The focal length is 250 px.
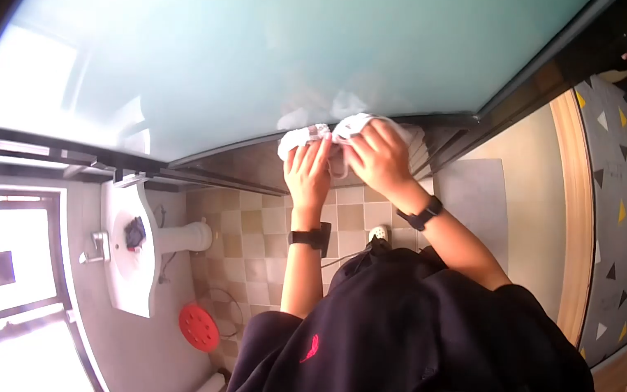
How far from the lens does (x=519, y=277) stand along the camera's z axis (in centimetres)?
108.7

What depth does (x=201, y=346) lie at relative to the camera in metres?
1.224

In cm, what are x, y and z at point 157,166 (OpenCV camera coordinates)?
(-34.5, -7.2, 47.7)

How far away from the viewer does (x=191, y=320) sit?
1238mm

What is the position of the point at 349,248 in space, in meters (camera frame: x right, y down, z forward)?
(0.190, 0.278, 1.313)

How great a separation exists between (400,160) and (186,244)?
4.504 ft

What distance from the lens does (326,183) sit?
0.437 metres

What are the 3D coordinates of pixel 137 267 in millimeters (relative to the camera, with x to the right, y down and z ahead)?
(-839, 304, 942)

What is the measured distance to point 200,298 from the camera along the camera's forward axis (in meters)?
1.527

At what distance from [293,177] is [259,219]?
3.593 ft

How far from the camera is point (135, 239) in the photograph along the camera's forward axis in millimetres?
899

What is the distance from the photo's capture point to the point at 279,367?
0.201 meters

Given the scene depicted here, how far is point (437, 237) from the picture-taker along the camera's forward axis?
35.1 cm

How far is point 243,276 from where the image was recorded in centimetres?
147.5
